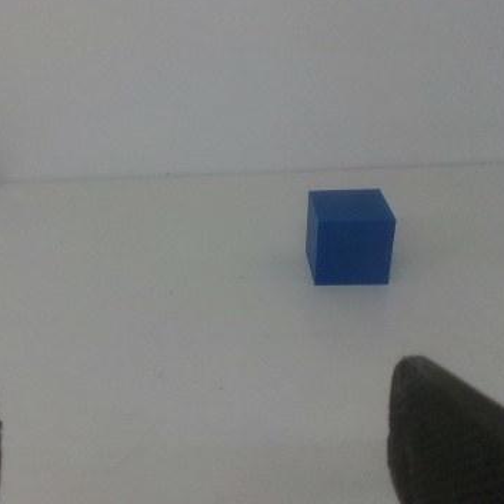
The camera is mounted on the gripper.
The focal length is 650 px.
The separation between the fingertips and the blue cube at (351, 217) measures 34.4 cm.
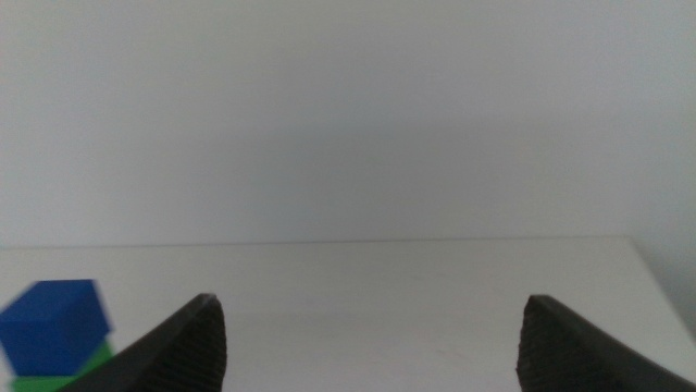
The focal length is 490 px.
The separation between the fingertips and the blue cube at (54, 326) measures 30.9 cm.
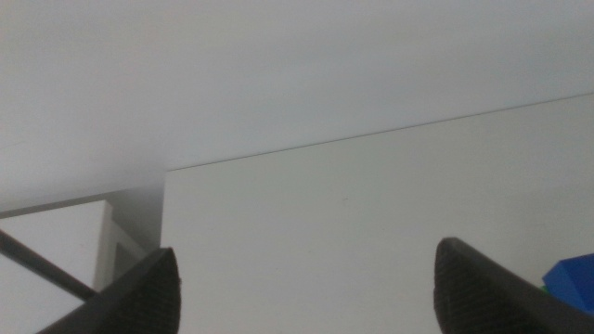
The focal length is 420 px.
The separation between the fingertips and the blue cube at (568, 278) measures 39.4 cm.
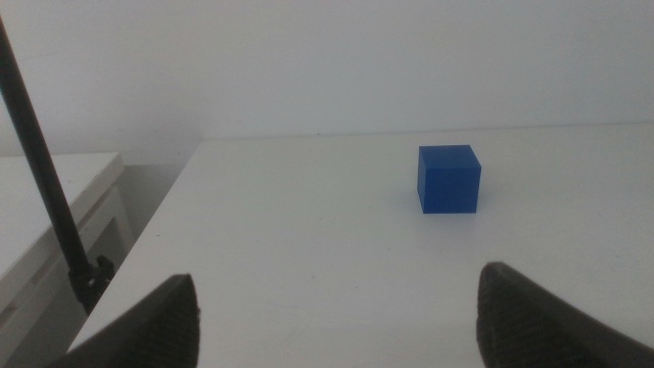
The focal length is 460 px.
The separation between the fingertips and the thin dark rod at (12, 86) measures 39.4 cm.
